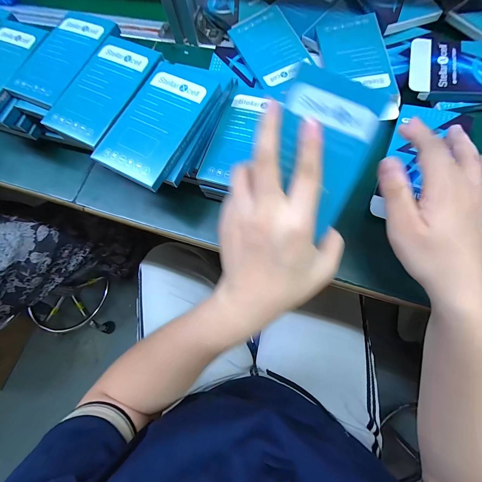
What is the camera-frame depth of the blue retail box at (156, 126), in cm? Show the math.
Edge pixels: (197, 68), (123, 176)
Real size across the line of sight: about 13.7 cm
Apparent size = sqrt((197 - 123)^2 + (176 - 68)^2) = 131 px
Focal length: about 250 px
Distance from the camera = focal length * real size / apparent size = 250 * 13.7 / 131 = 26.1 cm
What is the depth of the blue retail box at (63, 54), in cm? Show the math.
Edge pixels: (100, 18), (22, 99)
Real size across the line of sight: about 13.7 cm
Apparent size = sqrt((100 - 22)^2 + (99 - 18)^2) = 112 px
Distance from the camera = focal length * real size / apparent size = 250 * 13.7 / 112 = 30.6 cm
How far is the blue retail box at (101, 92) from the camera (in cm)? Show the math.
Edge pixels: (137, 44), (64, 138)
Real size across the line of sight: about 13.2 cm
Apparent size = sqrt((137 - 64)^2 + (138 - 44)^2) = 119 px
Distance from the camera = focal length * real size / apparent size = 250 * 13.2 / 119 = 27.7 cm
